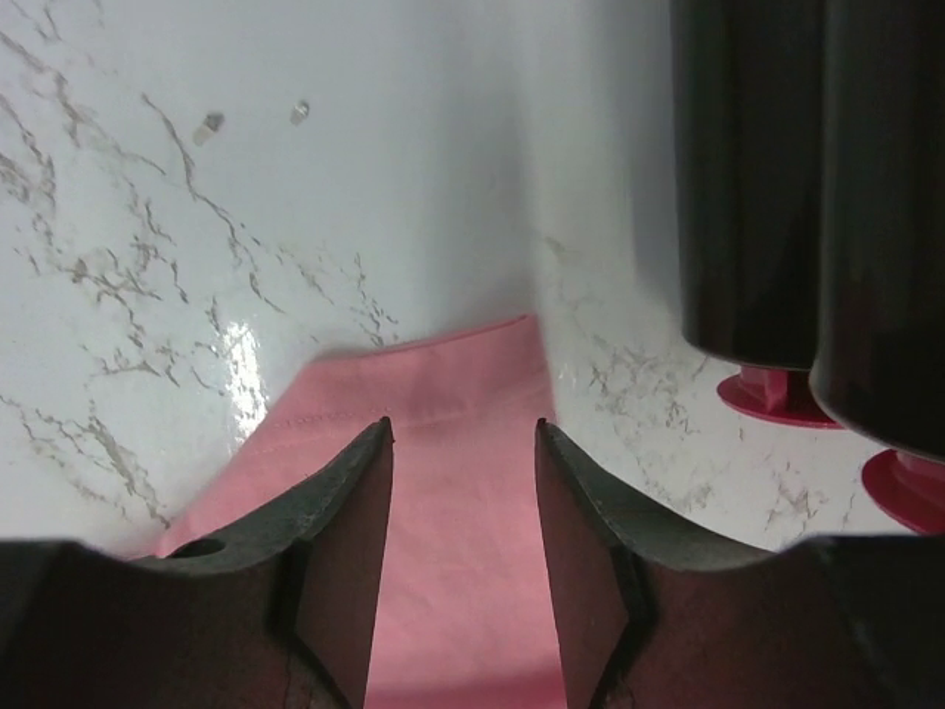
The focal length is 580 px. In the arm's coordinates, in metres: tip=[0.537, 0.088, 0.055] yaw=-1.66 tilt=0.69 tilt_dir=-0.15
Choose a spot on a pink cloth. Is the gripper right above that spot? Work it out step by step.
Pink cloth: pixel (464, 634)
Where the gripper would land: (458, 404)
Offset right in the picture ≈ 0.001 m
Offset up in the picture ≈ -0.083 m
Picture right, in the arm's axes = (cos(yaw), sin(yaw)) = (cos(-1.66), sin(-1.66)) = (-0.089, -0.996)
Picture up, in the arm's axes = (-sin(yaw), cos(yaw)) = (0.996, -0.089)
Move = offset right × picture right + offset up × picture up = 0.001 × (-0.089, -0.996) + (-0.083) × (0.996, -0.089) = (-0.083, 0.006) m
Target = tip + move = (0.537, 0.088) + (-0.083, 0.006) = (0.454, 0.094) m
Length of the move = √((-0.083)² + 0.006²) = 0.083 m
Lined up (within 0.02 m)? 0.083 ≥ 0.02, so no
